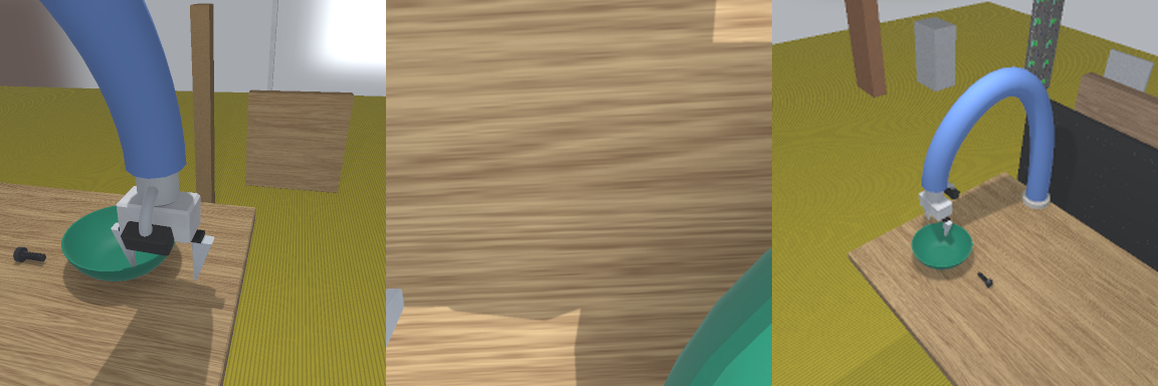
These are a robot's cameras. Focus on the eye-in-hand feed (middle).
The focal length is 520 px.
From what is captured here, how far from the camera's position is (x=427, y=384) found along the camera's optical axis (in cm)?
13.7

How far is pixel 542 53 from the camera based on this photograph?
10.8 centimetres

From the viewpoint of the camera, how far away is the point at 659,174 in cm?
11.9

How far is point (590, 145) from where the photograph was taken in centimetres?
11.6

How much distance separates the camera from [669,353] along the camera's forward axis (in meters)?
0.136

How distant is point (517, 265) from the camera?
125mm

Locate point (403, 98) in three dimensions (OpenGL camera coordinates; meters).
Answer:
(-0.038, 0.021, -0.110)

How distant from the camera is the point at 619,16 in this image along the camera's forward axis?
106 mm

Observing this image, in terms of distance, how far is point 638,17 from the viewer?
0.349 ft

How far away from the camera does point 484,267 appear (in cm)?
12.5
